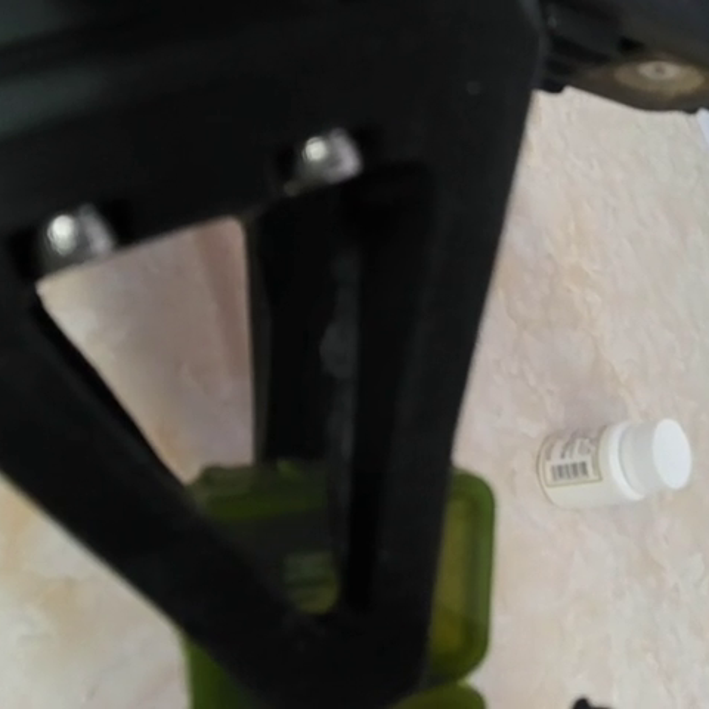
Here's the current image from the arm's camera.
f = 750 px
Of two statements, 'the printed code at (569, 471) is left of the centre' and 'the printed code at (569, 471) is right of the centre', which is false, the second or the first? Answer in JSON. Answer: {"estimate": "the first"}
For someone standing in front of the camera and facing it, is the lid at (655, 449) to their right or left? Answer in JSON. Answer: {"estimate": "left"}
